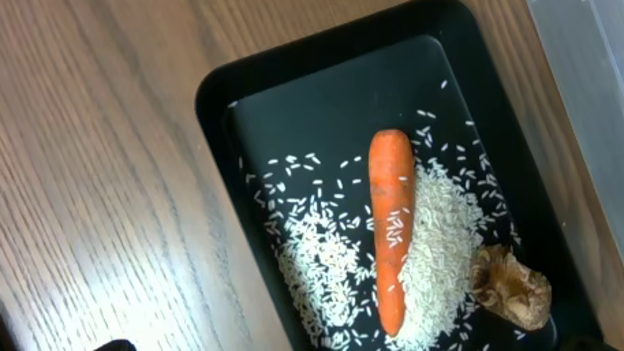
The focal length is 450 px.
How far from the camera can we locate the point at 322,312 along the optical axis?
298 mm

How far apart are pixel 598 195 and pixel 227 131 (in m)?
0.28

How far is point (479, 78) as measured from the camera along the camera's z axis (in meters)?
0.30

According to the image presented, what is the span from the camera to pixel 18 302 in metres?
0.30

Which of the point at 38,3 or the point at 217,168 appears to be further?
the point at 38,3

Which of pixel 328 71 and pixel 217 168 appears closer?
pixel 217 168

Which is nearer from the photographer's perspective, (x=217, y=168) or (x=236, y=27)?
(x=217, y=168)

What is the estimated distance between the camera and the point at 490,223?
12.14 inches

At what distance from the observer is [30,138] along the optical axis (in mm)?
308

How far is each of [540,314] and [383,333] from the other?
0.11 metres

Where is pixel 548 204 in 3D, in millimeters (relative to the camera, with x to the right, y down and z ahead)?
(158, 19, 283)

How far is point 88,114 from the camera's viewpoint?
311mm

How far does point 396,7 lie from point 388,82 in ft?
0.16

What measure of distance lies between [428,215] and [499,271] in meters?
0.06

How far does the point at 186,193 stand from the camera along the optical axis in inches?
12.09

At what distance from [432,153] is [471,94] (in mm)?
51

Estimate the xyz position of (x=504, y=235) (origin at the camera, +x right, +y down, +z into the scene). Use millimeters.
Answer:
(139, 43, 308)

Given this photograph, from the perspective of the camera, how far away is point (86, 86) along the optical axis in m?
0.31

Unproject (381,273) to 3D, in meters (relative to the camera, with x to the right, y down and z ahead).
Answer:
(0.047, 0.066, 0.290)

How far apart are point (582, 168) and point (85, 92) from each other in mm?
359

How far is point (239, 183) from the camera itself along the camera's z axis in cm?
30.6
